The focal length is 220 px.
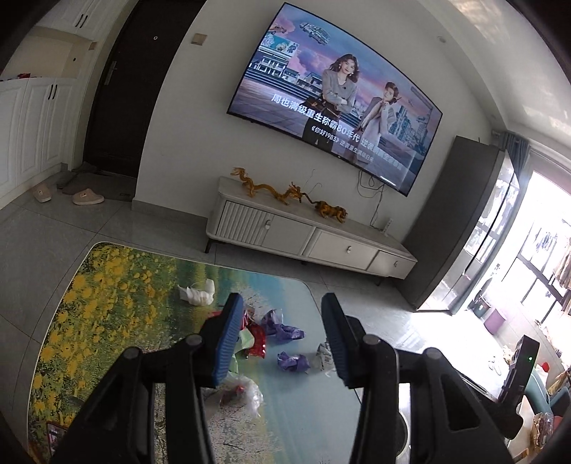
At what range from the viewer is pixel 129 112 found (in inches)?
54.17

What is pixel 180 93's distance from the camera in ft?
3.317

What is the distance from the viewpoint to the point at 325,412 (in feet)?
0.953

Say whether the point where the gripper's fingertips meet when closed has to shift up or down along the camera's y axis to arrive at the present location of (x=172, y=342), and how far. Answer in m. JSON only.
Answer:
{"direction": "down", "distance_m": 0.138}

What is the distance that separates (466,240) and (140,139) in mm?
2988

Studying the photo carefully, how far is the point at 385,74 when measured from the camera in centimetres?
108.4

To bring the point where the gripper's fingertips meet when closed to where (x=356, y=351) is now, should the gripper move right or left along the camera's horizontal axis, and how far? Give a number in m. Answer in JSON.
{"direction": "right", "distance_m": 0.030}

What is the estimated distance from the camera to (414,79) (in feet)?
3.876

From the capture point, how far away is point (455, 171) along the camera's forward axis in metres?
1.533

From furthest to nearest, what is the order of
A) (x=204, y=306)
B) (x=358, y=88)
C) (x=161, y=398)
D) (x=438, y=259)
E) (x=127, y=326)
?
(x=438, y=259) → (x=358, y=88) → (x=204, y=306) → (x=127, y=326) → (x=161, y=398)

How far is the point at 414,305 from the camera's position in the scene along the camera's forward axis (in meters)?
1.743

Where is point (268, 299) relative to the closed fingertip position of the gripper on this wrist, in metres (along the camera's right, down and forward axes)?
(-0.033, 0.104, 0.373)

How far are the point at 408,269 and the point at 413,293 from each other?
244 millimetres

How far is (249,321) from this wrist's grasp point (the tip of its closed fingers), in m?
0.288

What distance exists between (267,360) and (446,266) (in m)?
1.866

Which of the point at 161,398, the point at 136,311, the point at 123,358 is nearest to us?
the point at 123,358

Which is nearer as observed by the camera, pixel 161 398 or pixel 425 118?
pixel 161 398

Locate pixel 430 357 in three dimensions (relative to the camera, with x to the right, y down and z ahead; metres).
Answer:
(0.060, 0.047, 0.064)

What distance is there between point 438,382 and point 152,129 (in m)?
1.563

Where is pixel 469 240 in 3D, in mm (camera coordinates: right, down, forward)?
(1604, 1, 1378)

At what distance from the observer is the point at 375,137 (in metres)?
1.332

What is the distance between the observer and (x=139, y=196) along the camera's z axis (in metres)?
1.297

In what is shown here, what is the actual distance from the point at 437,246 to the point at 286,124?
5.408ft

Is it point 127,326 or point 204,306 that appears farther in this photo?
point 204,306

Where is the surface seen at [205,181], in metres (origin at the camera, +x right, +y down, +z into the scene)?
(-0.505, -0.384, 1.346)

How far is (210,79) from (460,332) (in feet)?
10.703
